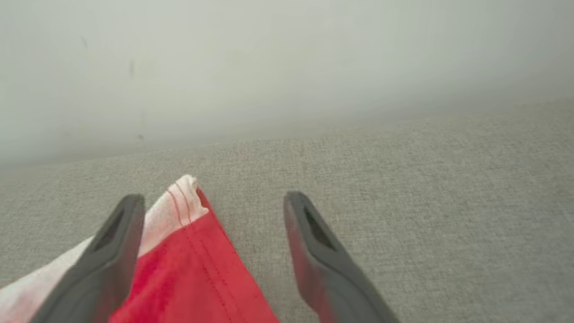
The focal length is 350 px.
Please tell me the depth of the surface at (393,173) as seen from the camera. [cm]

19.6 cm

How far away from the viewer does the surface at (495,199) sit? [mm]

176 mm

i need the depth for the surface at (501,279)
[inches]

5.8 in

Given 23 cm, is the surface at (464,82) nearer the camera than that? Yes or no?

no

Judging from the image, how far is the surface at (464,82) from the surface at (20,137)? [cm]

49.4 cm

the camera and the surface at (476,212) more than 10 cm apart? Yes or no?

yes

